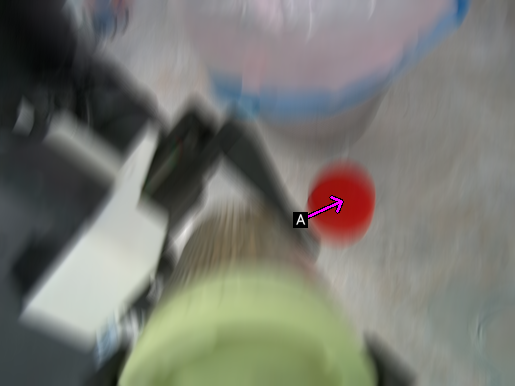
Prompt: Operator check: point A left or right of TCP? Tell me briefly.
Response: right

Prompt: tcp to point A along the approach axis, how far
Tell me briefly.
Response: Around 0.196m to go.

